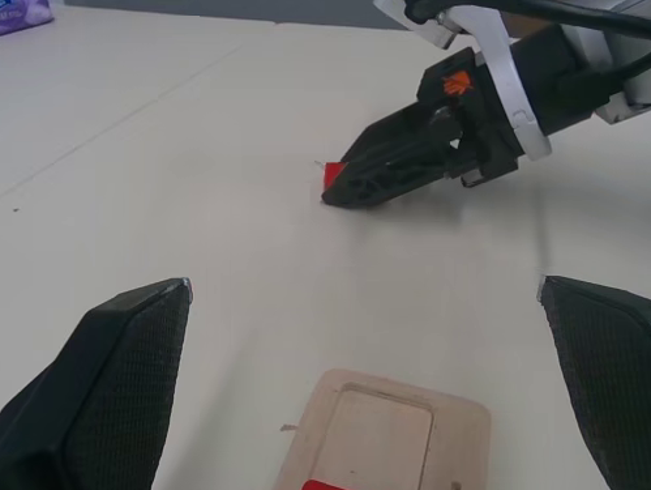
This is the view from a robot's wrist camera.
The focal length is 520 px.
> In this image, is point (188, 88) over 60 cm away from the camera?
No.
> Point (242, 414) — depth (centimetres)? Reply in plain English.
Point (242, 414) is at a depth of 17.5 cm.
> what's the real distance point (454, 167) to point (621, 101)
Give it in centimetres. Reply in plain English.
The distance separating point (454, 167) and point (621, 101) is roughly 7.6 cm.
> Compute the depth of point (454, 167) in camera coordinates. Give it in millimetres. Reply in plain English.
The estimated depth of point (454, 167) from the camera is 246 mm.
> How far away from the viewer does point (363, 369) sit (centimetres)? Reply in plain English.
The depth of point (363, 369) is 19.0 cm.
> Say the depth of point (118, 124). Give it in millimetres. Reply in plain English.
The distance from the camera to point (118, 124) is 365 mm.
